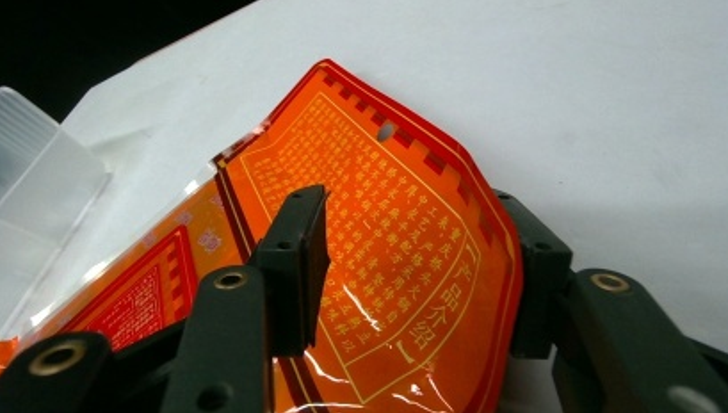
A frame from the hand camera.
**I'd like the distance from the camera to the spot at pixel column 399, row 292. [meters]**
0.104

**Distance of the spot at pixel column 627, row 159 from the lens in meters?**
0.119

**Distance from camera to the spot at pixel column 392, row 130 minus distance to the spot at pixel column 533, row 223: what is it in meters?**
0.077

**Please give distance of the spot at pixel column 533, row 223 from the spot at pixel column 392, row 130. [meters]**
0.088

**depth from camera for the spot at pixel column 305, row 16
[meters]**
0.309

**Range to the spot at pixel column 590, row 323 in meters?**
0.061

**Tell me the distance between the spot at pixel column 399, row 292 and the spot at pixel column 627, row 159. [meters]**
0.082

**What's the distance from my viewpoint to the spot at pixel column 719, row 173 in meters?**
0.105

